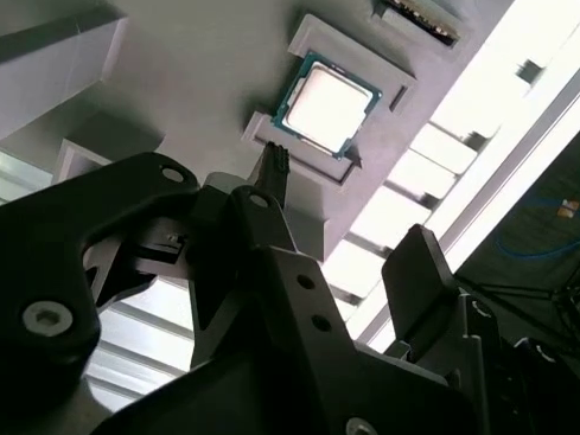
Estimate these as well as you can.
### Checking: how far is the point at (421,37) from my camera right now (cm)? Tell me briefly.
The point at (421,37) has a depth from the camera of 18.7 cm.

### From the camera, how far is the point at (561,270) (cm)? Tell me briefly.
The distance between the lens and the point at (561,270) is 128.3 cm.

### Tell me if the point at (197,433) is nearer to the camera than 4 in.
yes

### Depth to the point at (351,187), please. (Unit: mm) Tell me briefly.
Measured from the camera, the point at (351,187) is 247 mm away.

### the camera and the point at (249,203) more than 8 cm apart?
yes

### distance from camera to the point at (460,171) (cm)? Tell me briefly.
Looking through the camera, the point at (460,171) is about 24.7 cm away.

